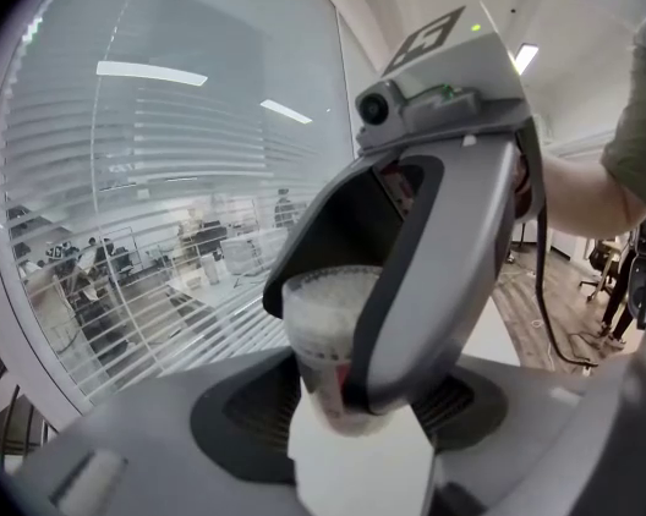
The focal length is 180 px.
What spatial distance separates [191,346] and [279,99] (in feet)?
2.10

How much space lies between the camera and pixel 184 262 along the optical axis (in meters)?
0.30

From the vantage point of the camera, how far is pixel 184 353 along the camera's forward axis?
0.29 metres

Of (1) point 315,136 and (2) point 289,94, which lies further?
(1) point 315,136

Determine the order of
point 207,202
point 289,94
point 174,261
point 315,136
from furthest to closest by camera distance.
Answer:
1. point 315,136
2. point 289,94
3. point 207,202
4. point 174,261

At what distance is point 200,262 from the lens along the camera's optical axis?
0.33m

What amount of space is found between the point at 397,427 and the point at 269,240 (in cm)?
50.2

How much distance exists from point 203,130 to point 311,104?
425 millimetres

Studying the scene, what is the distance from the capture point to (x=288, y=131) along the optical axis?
48.0 centimetres

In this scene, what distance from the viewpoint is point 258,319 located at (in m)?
0.44

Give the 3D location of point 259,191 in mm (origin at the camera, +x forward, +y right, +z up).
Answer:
(432, -155, 162)

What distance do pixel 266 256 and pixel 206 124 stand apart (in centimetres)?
32.2

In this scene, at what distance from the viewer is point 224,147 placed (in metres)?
0.34

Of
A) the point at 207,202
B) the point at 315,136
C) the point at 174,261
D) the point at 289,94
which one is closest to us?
the point at 174,261

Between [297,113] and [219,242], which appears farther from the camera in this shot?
[297,113]

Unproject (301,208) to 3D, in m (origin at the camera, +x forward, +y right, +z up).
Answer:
(0.561, -0.067, 0.152)

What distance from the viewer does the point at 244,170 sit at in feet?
1.27

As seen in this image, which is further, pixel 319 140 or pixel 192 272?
pixel 319 140

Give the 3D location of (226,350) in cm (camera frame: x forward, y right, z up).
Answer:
(36.3, -21.3, -20.0)

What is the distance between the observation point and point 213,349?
0.34 metres

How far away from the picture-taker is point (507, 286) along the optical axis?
1.82 meters

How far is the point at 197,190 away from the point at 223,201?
0.189 ft

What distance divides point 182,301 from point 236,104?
427 millimetres
